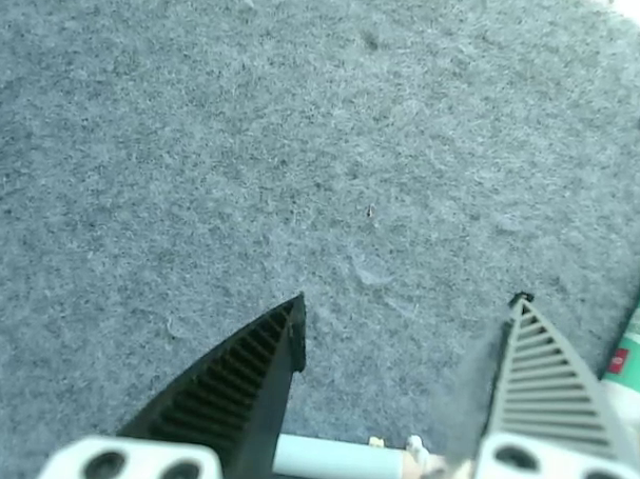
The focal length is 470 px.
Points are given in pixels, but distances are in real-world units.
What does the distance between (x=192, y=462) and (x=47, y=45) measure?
196mm

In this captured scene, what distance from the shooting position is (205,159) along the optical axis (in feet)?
0.605

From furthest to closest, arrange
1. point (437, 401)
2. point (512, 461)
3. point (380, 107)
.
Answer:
point (380, 107) > point (437, 401) > point (512, 461)

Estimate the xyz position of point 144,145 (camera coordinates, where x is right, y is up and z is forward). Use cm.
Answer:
(-6.9, 3.7, 18.7)

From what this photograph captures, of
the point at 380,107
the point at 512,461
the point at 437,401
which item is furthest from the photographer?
the point at 380,107

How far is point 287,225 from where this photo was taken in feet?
0.582

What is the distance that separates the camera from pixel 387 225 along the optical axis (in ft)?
0.575

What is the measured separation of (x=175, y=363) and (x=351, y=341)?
63 mm

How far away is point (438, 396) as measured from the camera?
16.3 centimetres

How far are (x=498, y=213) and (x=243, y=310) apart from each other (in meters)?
0.099

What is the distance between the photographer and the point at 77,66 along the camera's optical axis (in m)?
0.195

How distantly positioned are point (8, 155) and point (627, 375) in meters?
0.240

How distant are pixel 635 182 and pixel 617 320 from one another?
0.167 ft

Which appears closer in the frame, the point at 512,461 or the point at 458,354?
the point at 512,461

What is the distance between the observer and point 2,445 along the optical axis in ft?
0.545

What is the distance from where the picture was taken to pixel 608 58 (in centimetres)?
18.4

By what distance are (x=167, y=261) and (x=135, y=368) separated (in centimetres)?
3.9

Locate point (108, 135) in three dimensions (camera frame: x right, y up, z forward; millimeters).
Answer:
(-84, 41, 189)

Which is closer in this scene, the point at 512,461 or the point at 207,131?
the point at 512,461

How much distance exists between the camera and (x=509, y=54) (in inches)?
7.35

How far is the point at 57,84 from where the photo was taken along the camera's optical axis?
194 mm

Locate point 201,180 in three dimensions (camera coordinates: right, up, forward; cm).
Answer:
(-4.5, 2.3, 18.3)

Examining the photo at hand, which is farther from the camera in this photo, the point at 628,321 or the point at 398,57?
the point at 398,57
